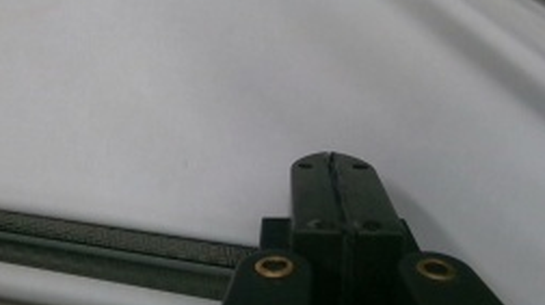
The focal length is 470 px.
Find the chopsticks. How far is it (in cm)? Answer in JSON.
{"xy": [40, 241], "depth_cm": 11.3}
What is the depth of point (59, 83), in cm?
12.6
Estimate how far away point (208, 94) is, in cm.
12.4
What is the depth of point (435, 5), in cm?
13.0
